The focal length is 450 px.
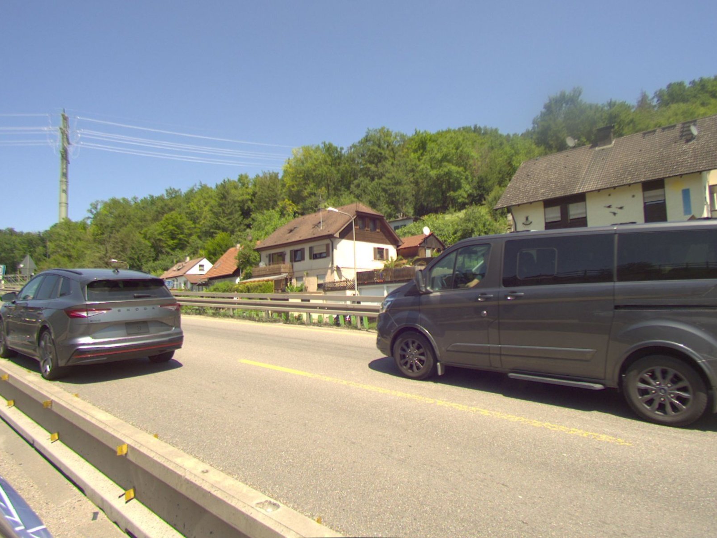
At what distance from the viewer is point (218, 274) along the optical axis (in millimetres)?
58555

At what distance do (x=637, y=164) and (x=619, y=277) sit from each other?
31855 millimetres

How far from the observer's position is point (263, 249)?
47.5 metres

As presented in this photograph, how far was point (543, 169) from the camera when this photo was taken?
37.3 meters

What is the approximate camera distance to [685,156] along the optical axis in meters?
28.6

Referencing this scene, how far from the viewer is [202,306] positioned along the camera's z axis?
5.63 m

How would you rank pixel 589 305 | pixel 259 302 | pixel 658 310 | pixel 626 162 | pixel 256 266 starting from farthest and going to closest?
pixel 256 266
pixel 626 162
pixel 259 302
pixel 589 305
pixel 658 310

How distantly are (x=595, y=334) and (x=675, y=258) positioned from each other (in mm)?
1021

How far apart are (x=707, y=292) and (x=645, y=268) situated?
0.55 metres

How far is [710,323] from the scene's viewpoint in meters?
4.05

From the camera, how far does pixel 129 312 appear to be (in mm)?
5009

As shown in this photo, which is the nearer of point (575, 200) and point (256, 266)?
point (575, 200)

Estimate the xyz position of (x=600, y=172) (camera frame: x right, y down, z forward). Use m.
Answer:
(17.33, -6.71, 32.26)

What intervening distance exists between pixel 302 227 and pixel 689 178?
1312 inches

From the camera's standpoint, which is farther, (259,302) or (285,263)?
(285,263)

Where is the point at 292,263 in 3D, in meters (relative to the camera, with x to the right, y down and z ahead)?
(-6.62, -0.56, 44.72)

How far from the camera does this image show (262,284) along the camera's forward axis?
142ft

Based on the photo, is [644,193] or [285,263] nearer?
[644,193]

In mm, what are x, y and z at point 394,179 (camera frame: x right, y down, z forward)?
(6066, -14913, 76199)

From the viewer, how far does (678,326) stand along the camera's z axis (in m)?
4.23

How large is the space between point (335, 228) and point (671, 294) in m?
37.8

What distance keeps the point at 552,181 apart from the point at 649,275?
33.5m

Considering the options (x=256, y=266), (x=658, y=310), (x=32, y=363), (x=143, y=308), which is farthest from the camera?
(x=256, y=266)
